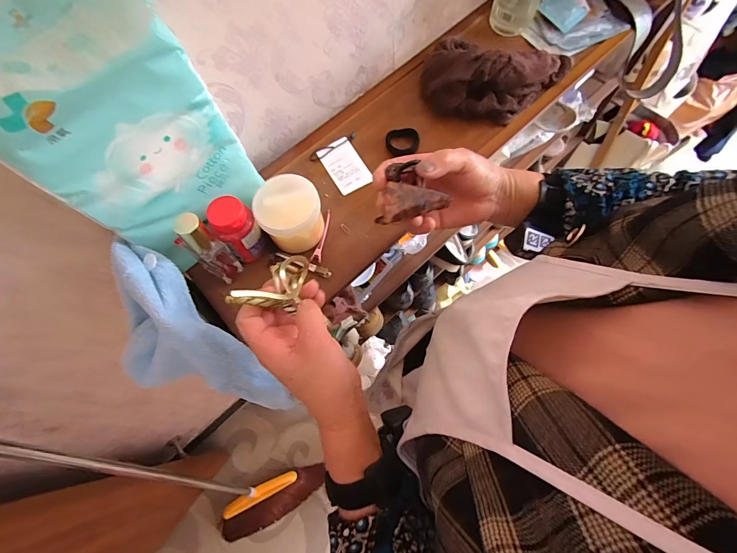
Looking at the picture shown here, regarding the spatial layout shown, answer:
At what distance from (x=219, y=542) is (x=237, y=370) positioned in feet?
3.791

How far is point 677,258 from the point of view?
198 millimetres

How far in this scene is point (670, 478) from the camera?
13.0cm

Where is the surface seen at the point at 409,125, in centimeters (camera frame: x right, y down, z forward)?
(6.1, -23.1, 52.9)

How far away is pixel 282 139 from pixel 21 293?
15.82 inches

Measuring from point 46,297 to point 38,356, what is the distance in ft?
0.444

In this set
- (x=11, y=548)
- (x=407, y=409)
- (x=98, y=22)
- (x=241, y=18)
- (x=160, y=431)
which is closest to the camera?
(x=98, y=22)

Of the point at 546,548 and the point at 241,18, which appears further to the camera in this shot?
the point at 241,18

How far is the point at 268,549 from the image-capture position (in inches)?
45.11

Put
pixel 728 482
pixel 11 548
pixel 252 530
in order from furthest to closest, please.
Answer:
pixel 252 530 → pixel 11 548 → pixel 728 482

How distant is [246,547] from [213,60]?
4.540ft

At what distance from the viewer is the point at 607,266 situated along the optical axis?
24.4 centimetres

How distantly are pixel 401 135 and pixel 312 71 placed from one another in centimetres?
16.3

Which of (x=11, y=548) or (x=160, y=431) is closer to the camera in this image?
(x=11, y=548)

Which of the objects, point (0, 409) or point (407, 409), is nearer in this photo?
point (407, 409)

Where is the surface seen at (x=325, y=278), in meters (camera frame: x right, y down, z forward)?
(-0.057, 0.002, 0.453)

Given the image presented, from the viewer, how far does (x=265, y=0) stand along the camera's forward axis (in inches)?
15.55

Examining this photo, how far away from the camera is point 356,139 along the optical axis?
1.751 ft

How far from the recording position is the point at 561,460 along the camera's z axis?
0.535 ft

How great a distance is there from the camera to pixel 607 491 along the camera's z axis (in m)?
0.143

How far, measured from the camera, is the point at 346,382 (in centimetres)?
29.8

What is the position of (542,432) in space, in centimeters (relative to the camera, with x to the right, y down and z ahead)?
(8.7, 7.8, 17.6)

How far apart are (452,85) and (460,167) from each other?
23.0 cm
